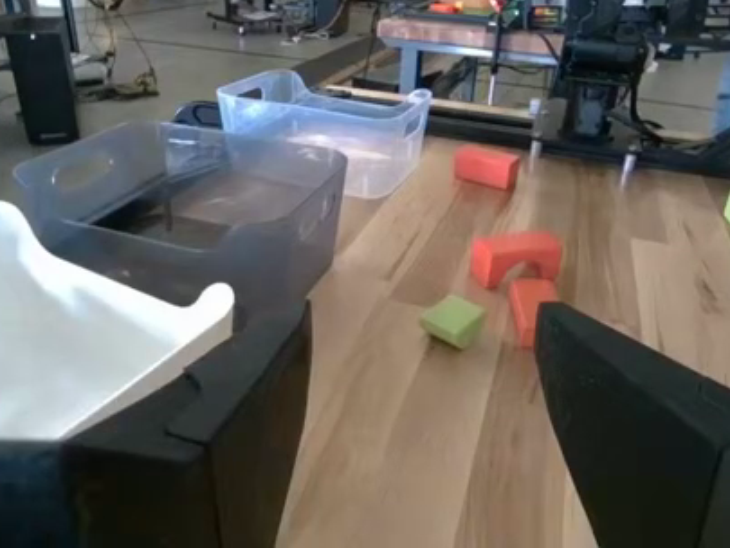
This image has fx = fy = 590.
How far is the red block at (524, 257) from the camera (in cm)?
43.9
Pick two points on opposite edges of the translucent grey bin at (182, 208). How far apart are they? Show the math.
Physical size ≈ 21.5 cm
Opposite edges: (24, 192), (335, 237)
Size in pixels = √((335 - 24)² + (237 - 192)²) = 314 px
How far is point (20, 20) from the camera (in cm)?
306.7
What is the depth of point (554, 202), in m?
0.581
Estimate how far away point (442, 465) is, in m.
0.287
